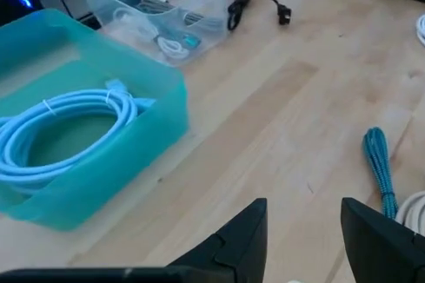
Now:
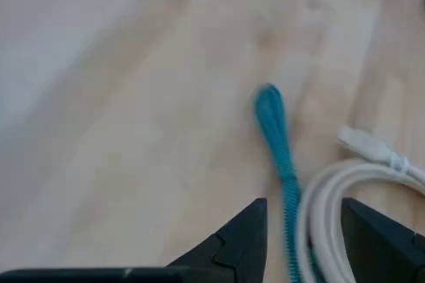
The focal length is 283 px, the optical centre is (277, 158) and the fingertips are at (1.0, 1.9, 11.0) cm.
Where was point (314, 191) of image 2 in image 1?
[406, 208]
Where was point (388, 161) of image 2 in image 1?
out of view
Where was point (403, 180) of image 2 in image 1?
out of view
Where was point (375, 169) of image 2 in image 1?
out of view
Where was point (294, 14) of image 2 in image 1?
[397, 81]
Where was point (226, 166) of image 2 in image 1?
[341, 180]
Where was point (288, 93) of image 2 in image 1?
[389, 136]
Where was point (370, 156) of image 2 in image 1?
out of view
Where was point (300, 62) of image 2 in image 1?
[400, 115]
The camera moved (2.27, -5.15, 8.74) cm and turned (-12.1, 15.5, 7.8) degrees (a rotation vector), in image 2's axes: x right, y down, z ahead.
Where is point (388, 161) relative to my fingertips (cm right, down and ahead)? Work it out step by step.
Match in image 1: out of view, so can't triangulate
Estimated depth ~ 22.9 cm
Right of the camera = (x - centre x) * depth / focal length = (388 - 277) * 22.9 / 283 = 9.0 cm
Down from the camera = (y - centre y) * depth / focal length = (161 - 158) * 22.9 / 283 = 0.2 cm
Offset = (right, down, depth) - fingertips = (9.0, 0.2, 22.9) - (1.0, 1.9, 11.0) = (8.0, -1.7, 11.9) cm
Would closing now pinch that exact spot? no
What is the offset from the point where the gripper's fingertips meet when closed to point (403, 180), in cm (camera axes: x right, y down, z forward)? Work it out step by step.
Match in image 1: out of view, so can't triangulate
Estimated depth ~ 23.1 cm
Right of the camera = (x - centre x) * depth / focal length = (403 - 277) * 23.1 / 283 = 10.3 cm
Down from the camera = (y - centre y) * depth / focal length = (180 - 158) * 23.1 / 283 = 1.8 cm
Offset = (right, down, depth) - fingertips = (10.3, 1.8, 23.1) - (1.0, 1.9, 11.0) = (9.3, -0.1, 12.1) cm
Would closing now pinch that exact spot? no
